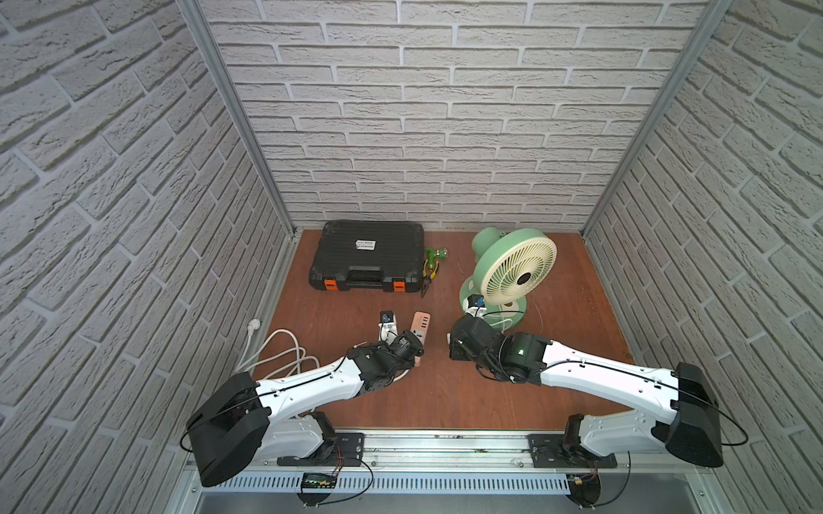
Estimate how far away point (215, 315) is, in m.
0.824
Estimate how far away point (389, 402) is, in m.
0.827
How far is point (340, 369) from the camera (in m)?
0.557
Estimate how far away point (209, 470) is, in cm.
40.6
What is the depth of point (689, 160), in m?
0.788
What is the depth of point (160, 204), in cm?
63.7
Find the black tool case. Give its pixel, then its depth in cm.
(346, 255), 105.3 cm
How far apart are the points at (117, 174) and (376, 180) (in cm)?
67.4
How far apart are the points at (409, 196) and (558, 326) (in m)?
0.671
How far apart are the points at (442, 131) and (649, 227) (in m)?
0.685
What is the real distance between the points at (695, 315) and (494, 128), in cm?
72.9
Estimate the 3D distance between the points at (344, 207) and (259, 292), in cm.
42.3
